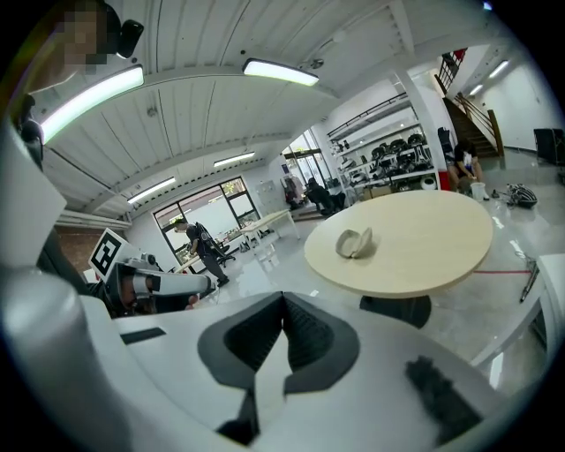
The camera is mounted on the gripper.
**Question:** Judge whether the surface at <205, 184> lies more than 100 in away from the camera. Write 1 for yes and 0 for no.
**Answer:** 1

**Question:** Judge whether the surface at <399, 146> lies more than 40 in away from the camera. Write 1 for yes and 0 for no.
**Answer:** 1

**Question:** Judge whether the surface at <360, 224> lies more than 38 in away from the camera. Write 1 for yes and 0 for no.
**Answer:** 0

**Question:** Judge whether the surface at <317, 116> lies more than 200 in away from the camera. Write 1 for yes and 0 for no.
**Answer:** 0

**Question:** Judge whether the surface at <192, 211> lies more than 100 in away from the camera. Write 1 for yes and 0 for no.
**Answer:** 1

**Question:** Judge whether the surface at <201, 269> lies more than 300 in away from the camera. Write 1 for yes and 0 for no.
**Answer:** 0

